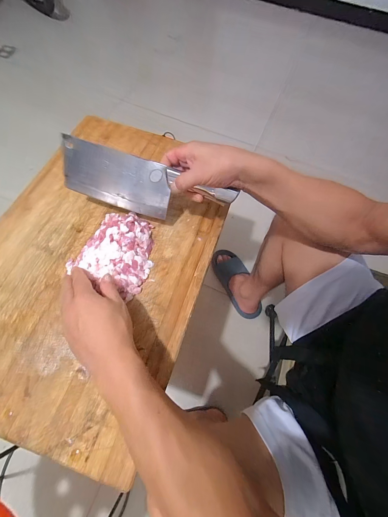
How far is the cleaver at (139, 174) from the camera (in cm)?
38.2
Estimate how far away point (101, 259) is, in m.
0.377
